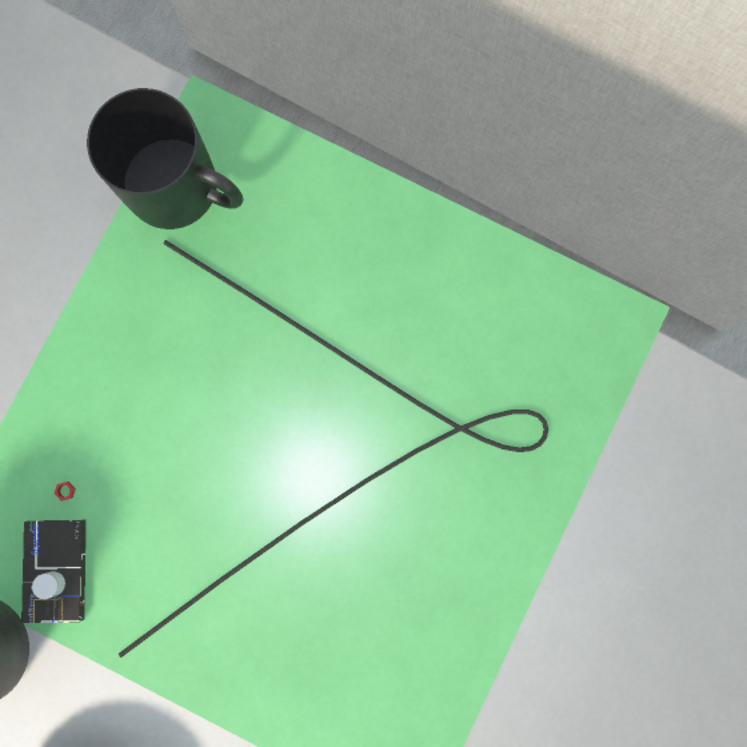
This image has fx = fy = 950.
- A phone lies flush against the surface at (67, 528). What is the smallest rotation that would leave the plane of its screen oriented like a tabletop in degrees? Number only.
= 1
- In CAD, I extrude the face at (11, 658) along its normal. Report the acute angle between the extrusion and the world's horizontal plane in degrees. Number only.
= 2
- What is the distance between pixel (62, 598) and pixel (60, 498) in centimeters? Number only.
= 7
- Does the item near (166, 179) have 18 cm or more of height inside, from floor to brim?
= No.
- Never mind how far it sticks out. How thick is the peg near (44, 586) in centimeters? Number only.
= 2
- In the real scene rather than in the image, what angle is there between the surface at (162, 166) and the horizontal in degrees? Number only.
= 0
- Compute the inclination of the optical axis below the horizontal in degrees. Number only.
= 83
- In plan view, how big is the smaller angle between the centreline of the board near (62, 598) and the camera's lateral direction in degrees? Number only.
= 89
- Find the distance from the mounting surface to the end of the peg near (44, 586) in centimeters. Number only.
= 2
